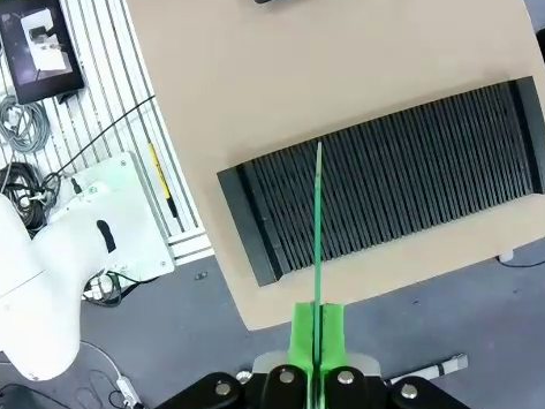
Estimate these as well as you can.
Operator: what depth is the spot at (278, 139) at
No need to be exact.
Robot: About 60 centimeters
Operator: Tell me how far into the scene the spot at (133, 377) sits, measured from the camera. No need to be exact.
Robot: About 176 centimeters
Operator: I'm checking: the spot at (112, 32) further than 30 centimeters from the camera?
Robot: Yes
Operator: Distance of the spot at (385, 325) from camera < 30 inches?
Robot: No
